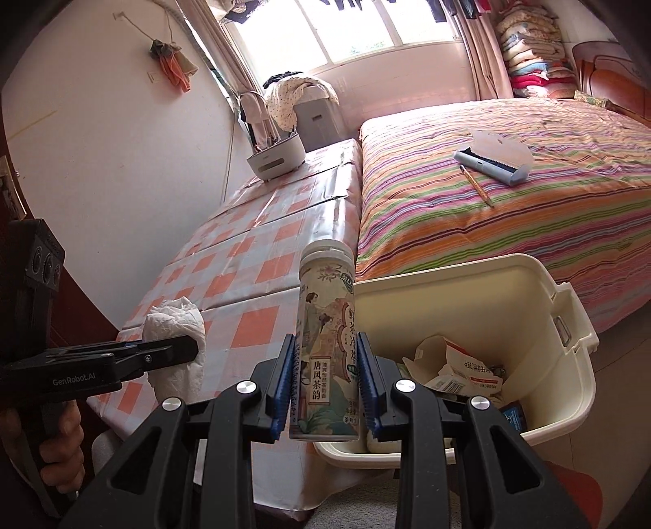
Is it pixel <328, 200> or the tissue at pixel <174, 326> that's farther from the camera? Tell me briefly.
Pixel <328, 200> is the more distant one.
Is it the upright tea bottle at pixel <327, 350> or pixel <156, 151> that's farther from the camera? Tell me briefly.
Pixel <156, 151> is the more distant one.
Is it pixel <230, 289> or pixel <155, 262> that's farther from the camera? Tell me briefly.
Pixel <155, 262> is the more distant one.
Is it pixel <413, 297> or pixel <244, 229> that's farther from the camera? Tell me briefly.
Pixel <244, 229> is the more distant one.
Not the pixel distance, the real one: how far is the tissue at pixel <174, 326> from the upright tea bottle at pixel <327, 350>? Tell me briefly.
About 113 millimeters.
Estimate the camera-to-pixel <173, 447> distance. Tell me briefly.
Looks like 47 millimeters.
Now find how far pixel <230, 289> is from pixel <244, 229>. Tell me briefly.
I get 232 millimeters.
